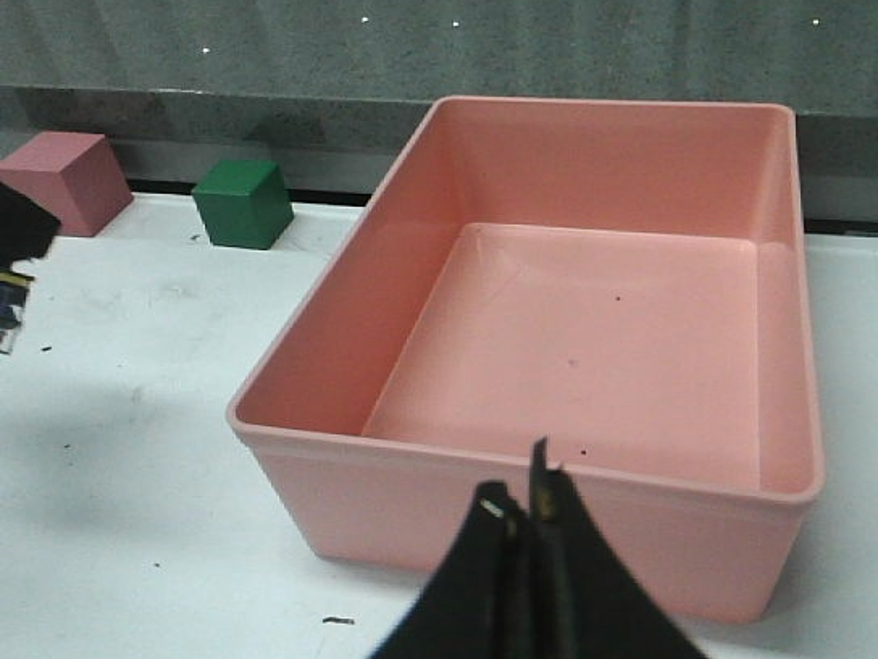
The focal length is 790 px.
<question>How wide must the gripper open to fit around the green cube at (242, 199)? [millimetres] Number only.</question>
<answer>66</answer>
